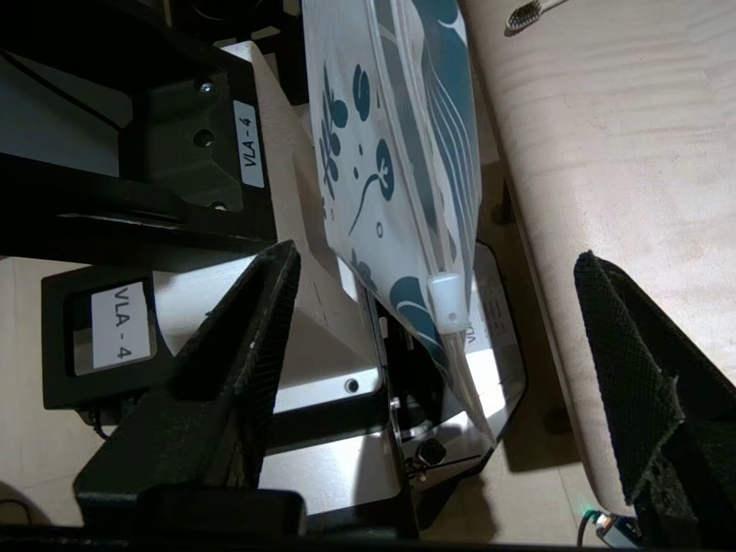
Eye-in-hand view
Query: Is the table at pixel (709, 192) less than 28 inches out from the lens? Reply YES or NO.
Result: YES
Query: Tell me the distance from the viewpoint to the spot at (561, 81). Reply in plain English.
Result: The estimated depth of the spot at (561, 81) from the camera is 13.6 inches.
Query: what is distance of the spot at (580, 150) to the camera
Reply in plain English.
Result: The camera's distance to the spot at (580, 150) comes out to 13.0 inches.
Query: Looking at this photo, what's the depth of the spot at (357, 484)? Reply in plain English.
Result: The depth at the spot at (357, 484) is 15.7 inches.
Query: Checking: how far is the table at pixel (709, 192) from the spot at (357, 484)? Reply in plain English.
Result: The direct distance between the table at pixel (709, 192) and the spot at (357, 484) works out to 12.9 inches.
